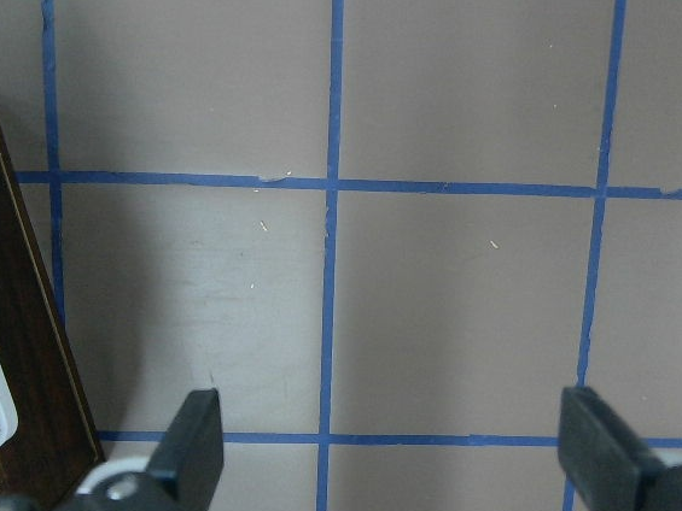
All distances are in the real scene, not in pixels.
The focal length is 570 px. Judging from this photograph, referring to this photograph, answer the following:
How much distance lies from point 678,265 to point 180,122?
0.461 meters

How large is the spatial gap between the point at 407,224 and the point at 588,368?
218 millimetres

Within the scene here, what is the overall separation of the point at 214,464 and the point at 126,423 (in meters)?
0.431

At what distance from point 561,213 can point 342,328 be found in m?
0.221

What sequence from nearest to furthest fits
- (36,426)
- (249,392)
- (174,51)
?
(36,426)
(174,51)
(249,392)

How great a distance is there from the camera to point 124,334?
1.665 ft

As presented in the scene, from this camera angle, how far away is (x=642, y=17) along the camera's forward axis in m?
0.477

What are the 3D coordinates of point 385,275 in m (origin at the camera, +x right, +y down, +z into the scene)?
(0.040, 0.018, 0.505)

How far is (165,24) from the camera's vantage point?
0.472 m

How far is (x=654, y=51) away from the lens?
48.1 centimetres

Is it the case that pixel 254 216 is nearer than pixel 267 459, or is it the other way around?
pixel 254 216

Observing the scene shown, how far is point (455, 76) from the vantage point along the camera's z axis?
0.482 meters

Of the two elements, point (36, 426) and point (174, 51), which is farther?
point (174, 51)

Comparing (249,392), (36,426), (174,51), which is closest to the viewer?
(36,426)

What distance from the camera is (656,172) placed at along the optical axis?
19.54 inches

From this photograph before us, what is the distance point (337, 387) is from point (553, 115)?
308 millimetres

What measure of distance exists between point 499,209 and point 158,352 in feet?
1.085

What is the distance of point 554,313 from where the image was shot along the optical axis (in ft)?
1.684

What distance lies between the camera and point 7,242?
0.451 m

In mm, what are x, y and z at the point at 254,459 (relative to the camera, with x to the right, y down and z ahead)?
(-82, 192, 527)

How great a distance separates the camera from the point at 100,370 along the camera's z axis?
1.678 feet

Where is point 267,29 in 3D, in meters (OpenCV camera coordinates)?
(-0.061, -0.188, 0.474)

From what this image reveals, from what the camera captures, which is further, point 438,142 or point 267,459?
point 267,459
